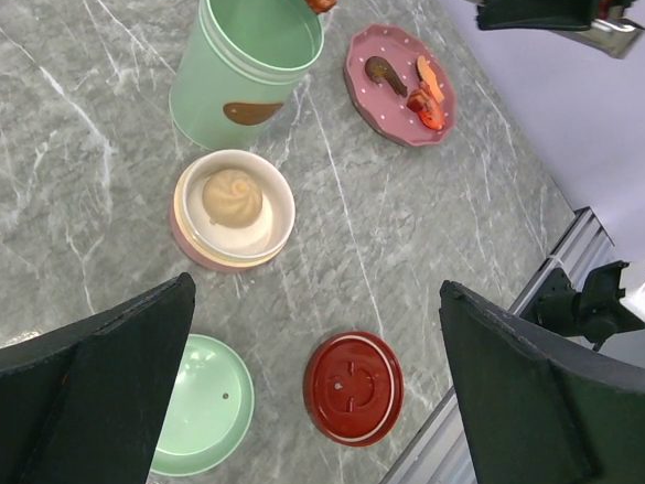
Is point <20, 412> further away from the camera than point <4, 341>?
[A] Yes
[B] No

[B]

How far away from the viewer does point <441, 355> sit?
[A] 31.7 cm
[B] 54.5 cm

[B]

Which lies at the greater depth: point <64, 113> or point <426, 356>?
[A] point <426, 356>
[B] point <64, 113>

[A]

